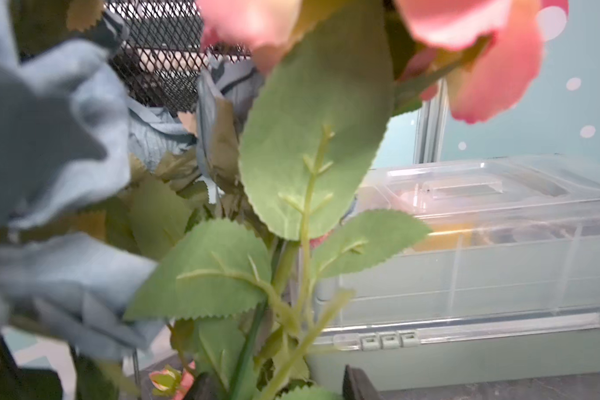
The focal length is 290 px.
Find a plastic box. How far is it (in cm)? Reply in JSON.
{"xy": [556, 247], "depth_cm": 27.7}
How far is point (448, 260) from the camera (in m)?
0.279
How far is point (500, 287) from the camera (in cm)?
29.0
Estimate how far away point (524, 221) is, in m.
0.268
